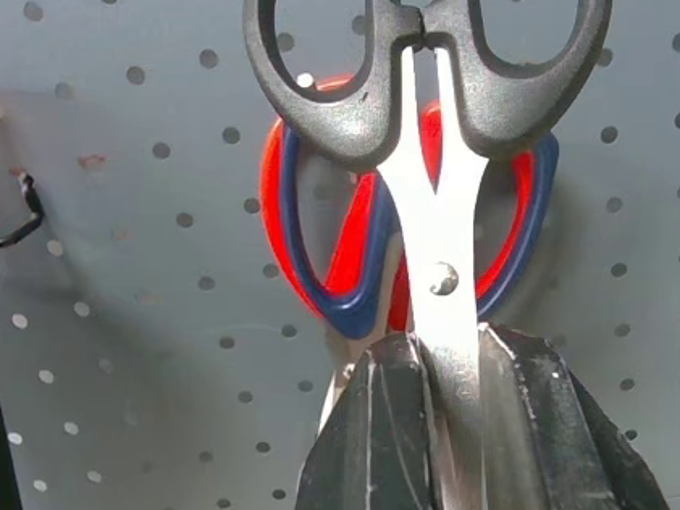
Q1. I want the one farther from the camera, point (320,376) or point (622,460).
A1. Point (320,376)

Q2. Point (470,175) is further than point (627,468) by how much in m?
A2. 0.035 meters

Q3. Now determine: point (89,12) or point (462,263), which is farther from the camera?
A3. Point (89,12)

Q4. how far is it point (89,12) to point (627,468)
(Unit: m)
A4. 0.203 meters

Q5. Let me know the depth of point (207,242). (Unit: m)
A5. 0.227 meters

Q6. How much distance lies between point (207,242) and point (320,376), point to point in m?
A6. 0.065 meters

